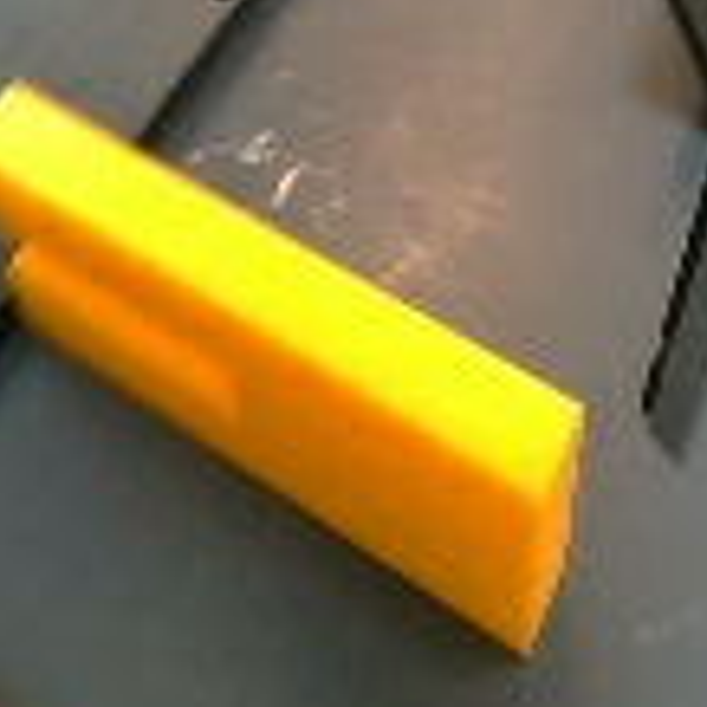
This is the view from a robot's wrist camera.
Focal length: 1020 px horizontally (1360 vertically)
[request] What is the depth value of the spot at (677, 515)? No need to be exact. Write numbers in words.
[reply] twenty-four centimetres
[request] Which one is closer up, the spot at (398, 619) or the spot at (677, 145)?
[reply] the spot at (398, 619)
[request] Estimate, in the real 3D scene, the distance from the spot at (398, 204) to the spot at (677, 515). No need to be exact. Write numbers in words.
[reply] ten centimetres
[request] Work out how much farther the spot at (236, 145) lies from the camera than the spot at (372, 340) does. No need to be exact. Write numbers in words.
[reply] ten centimetres
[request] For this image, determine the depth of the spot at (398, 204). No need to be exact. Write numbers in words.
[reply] twenty-nine centimetres
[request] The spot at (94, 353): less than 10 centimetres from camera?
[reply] no
